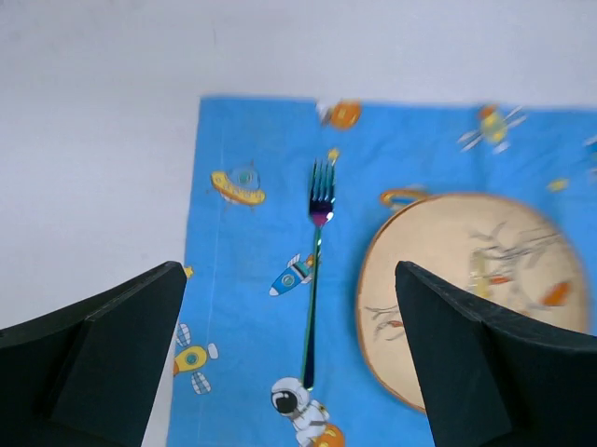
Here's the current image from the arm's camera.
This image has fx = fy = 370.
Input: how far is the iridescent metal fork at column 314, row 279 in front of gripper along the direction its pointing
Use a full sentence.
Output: Counting only the direction the gripper points, the iridescent metal fork at column 314, row 279 is ahead of the jaw tips by 96 mm.
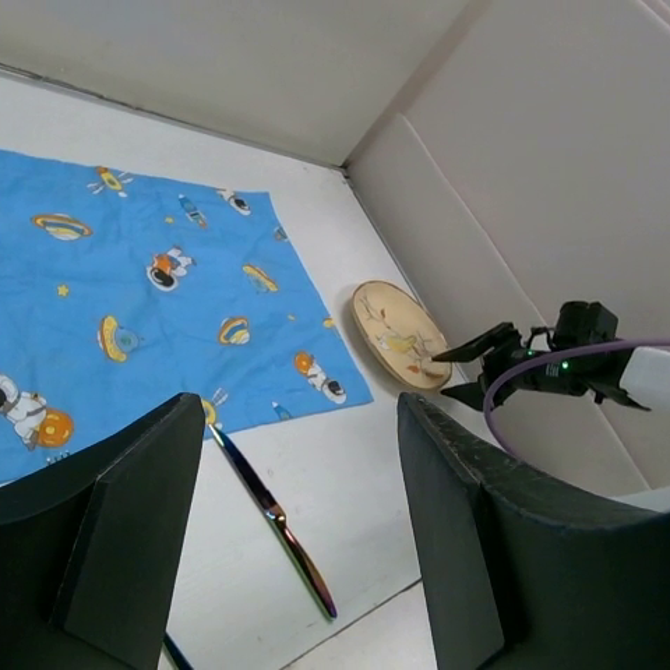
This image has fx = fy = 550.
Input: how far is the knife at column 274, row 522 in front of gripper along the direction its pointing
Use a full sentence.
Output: Counting only the direction the gripper points, the knife at column 274, row 522 is ahead of the jaw tips by 114 mm.
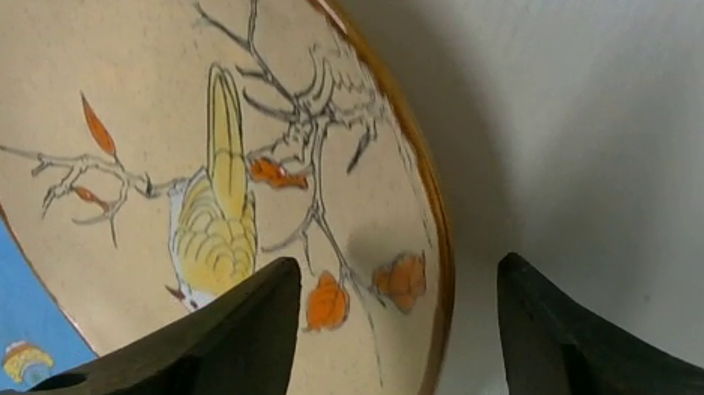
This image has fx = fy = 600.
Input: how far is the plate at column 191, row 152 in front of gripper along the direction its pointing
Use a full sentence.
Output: Counting only the direction the gripper points, the plate at column 191, row 152 is ahead of the jaw tips by 41 mm.
